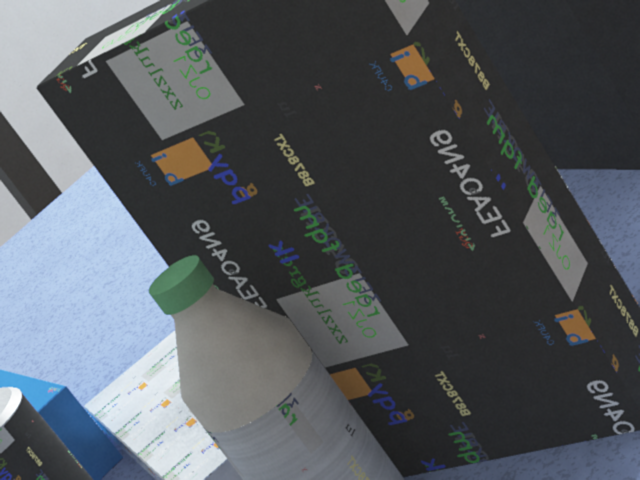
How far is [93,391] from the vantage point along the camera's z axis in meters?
1.170

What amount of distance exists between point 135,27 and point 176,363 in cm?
40.3

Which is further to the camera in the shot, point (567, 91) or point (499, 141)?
point (567, 91)

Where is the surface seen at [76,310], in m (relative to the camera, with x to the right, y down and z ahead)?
(-0.232, 0.067, 1.368)

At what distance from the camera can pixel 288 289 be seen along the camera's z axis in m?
0.743

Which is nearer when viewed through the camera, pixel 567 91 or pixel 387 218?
pixel 387 218

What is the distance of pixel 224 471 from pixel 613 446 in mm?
272

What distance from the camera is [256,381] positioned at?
0.693 m

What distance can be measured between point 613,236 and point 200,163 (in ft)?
0.984

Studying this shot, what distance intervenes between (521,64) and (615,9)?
0.084 metres

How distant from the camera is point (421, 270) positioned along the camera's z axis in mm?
701

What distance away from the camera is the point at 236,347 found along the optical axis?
69.6cm

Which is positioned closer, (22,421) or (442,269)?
(442,269)

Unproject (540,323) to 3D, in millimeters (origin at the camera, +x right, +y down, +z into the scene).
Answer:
(106, 40, 692)

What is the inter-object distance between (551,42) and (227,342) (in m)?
0.343

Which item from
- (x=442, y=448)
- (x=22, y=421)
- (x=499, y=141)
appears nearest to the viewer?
(x=499, y=141)

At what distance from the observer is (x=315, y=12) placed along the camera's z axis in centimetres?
63.4

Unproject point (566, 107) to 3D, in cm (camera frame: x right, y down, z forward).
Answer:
(16.4, -8.8, 95.6)

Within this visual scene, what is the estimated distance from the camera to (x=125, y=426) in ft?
3.325

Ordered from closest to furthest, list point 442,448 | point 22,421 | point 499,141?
point 499,141 < point 442,448 < point 22,421

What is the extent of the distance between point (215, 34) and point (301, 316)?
16.6cm

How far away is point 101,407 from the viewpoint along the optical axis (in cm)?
106.8

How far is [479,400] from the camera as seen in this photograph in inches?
29.06
